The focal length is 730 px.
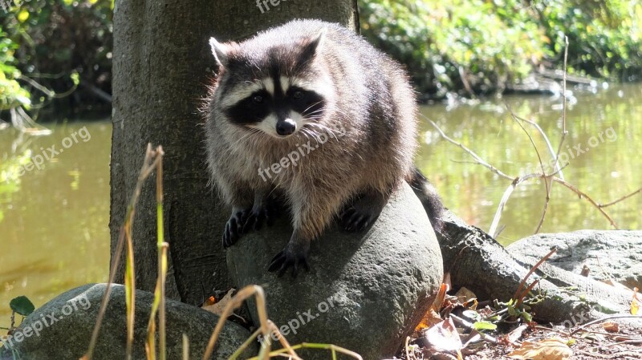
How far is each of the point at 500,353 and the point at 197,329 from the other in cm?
138

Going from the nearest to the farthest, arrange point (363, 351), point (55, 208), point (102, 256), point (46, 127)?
point (363, 351) < point (102, 256) < point (55, 208) < point (46, 127)

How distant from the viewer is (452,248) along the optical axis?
4.28 m

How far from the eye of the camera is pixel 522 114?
12.9m

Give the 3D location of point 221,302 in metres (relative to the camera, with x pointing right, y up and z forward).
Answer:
(-0.50, -0.62, 3.71)

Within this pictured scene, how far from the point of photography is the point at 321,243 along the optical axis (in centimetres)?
361

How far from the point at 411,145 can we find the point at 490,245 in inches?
29.5

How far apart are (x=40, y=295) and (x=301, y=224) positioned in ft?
10.6

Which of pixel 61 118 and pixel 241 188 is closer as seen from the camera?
pixel 241 188

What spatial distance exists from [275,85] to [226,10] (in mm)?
951

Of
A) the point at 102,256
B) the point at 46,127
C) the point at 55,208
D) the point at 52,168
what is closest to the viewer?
the point at 102,256

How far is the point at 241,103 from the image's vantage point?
3.55 metres

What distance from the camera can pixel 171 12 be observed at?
412 centimetres

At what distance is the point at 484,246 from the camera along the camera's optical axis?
13.9ft

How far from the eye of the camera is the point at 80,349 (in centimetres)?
314

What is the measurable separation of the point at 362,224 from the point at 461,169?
220 inches

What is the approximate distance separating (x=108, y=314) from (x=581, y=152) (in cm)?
752

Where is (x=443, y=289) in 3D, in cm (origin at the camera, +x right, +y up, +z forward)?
(65, -58, 391)

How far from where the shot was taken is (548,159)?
9.05 m

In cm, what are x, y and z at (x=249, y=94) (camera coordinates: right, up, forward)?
(-34, 41, 350)

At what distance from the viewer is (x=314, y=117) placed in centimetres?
351

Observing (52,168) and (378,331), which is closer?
(378,331)
